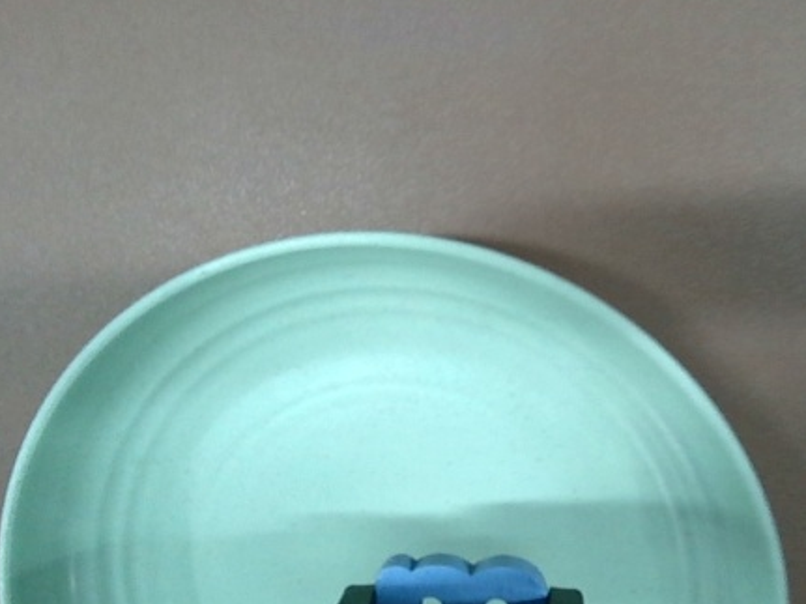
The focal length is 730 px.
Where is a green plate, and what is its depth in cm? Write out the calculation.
Pixel: (320, 406)
Endpoints: (9, 488), (746, 462)
Size in pixels = sqrt((746 - 9)^2 + (488 - 462)^2) = 737 px
Real size: about 18.0 cm
Depth = focal length * real size / size in pixels = 730 * 18.0 / 737 = 17.8 cm
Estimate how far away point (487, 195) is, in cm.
18.6
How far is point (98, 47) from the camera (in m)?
0.184
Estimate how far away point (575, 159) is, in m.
0.183
